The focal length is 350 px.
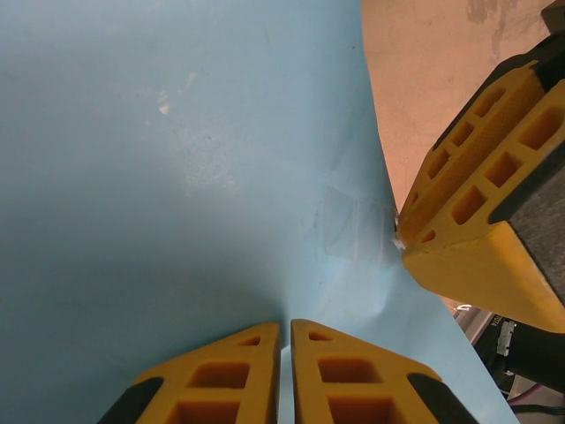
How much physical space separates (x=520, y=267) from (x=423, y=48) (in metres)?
0.213

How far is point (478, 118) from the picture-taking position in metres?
0.108

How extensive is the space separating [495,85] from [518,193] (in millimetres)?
51

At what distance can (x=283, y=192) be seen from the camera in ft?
0.273

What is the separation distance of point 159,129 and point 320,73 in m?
0.045

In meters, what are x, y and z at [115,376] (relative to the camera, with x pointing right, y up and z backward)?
(-0.032, -0.032, -0.066)

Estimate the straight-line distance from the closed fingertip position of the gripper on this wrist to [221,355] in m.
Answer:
0.025

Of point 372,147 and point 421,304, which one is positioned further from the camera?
point 421,304

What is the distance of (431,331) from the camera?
0.134 meters

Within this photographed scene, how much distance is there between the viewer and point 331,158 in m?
0.094

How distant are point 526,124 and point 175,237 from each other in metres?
0.087

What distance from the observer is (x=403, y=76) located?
229 millimetres

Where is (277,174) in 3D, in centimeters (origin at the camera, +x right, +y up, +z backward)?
(0.0, 0.8, -8.1)

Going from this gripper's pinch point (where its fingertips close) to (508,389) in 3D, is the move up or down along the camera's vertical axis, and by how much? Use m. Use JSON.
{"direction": "down", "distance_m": 0.160}

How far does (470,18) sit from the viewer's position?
276 mm

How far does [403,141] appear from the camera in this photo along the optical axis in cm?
23.7

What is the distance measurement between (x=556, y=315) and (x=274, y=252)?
0.067 meters

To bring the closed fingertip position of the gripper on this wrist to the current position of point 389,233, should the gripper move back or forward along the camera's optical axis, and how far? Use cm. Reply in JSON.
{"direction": "forward", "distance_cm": 2.1}

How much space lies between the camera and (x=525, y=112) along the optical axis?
0.096m

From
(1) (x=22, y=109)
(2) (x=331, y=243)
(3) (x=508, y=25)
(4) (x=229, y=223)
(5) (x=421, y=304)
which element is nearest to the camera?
(1) (x=22, y=109)

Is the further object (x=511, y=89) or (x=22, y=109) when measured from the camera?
(x=511, y=89)

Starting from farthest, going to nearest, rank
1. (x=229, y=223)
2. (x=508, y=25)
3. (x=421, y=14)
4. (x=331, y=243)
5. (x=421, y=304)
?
1. (x=508, y=25)
2. (x=421, y=14)
3. (x=421, y=304)
4. (x=331, y=243)
5. (x=229, y=223)

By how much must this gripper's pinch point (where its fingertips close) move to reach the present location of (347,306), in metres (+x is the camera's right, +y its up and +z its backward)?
(0.020, 0.005, -0.009)

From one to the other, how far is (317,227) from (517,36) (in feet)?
1.225

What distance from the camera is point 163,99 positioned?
0.202 feet

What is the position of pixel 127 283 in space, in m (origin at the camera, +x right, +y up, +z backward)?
(-0.028, -0.014, -0.064)

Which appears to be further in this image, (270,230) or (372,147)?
(372,147)
